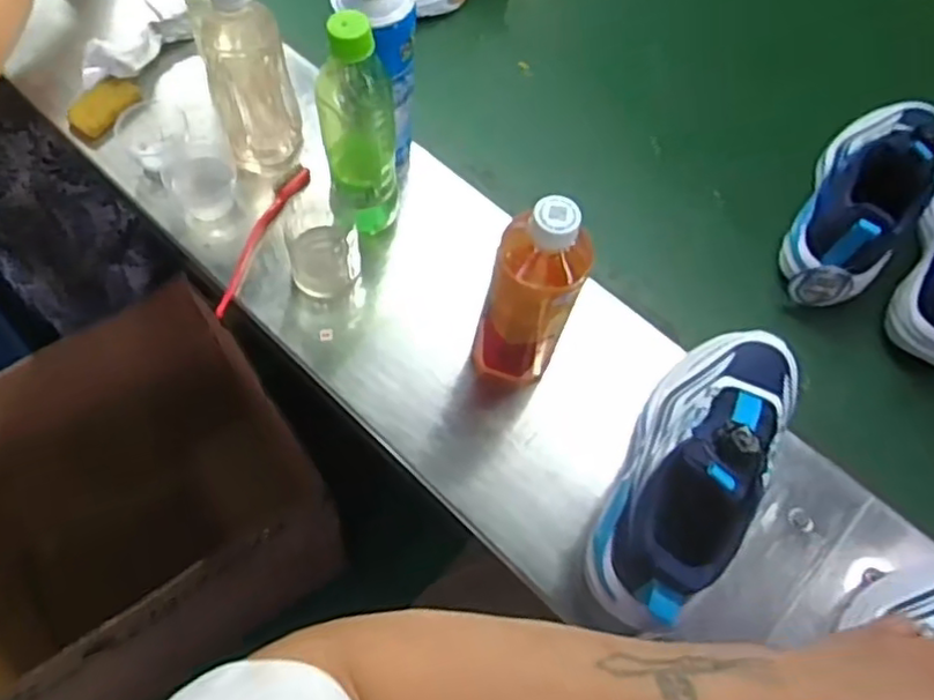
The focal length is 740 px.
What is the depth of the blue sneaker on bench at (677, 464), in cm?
50.8
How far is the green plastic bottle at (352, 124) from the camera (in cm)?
57.8
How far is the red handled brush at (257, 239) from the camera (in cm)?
65.9
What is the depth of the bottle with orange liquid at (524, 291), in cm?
53.0
